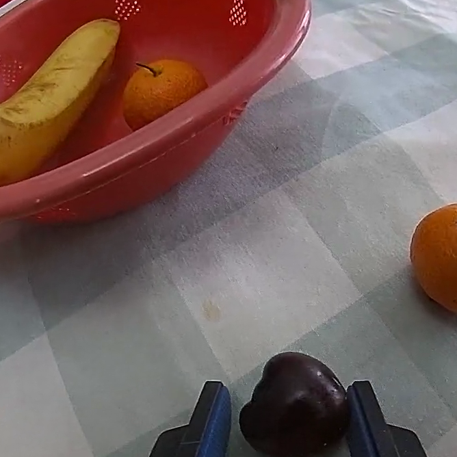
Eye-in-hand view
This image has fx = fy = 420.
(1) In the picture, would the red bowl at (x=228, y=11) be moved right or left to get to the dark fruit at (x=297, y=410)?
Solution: Right.
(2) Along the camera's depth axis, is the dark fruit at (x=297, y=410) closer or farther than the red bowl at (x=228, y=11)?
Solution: Closer.
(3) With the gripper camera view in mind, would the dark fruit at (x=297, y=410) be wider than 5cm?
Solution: No.
